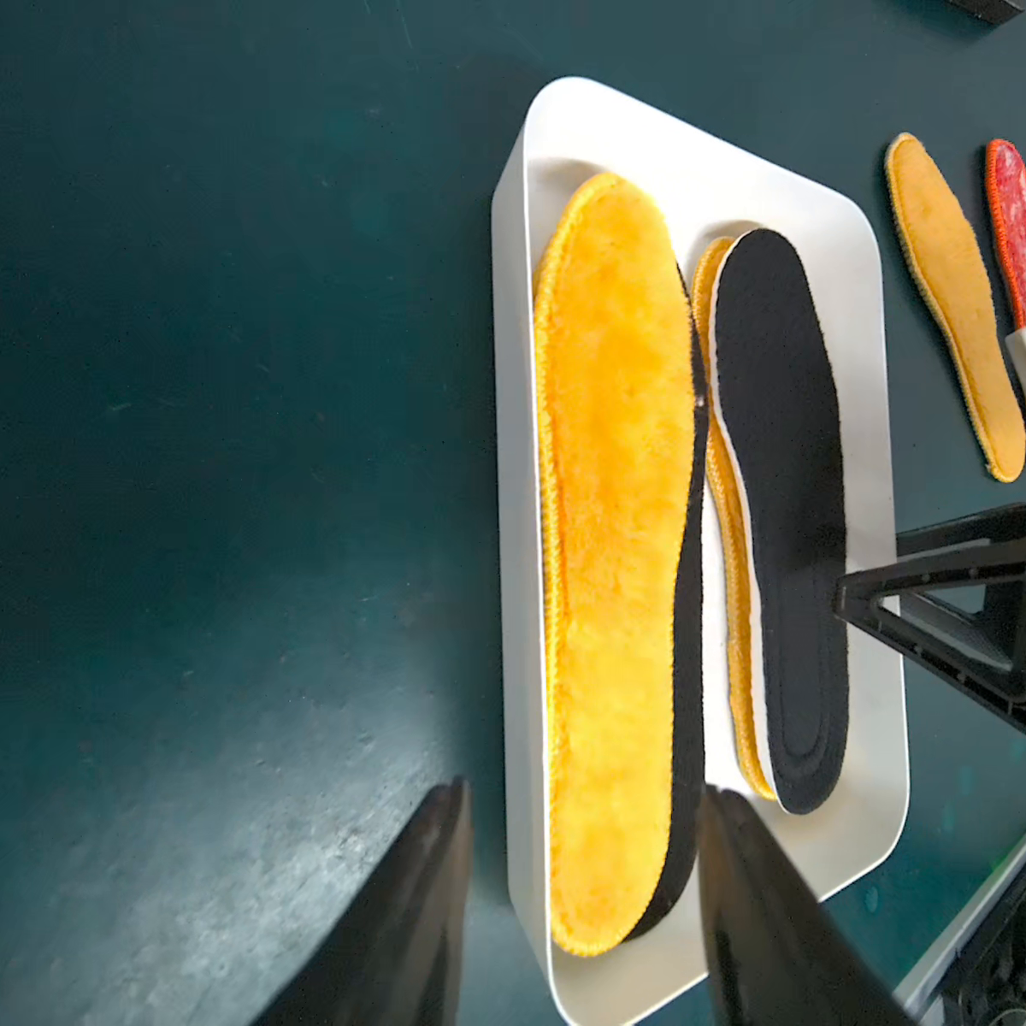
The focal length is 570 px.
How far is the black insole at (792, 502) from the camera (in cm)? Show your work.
Actual size ≈ 23.2 cm
Edge pixels: (754, 231), (832, 789)
Apparent size = √((832 - 754)² + (789 - 231)²) = 563 px
Distance from the camera = focal length × actual size / apparent size = 570 × 23.2 / 563 = 23.5 cm
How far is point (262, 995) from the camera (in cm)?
15.2
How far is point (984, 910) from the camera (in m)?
0.364
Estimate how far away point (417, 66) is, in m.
0.185
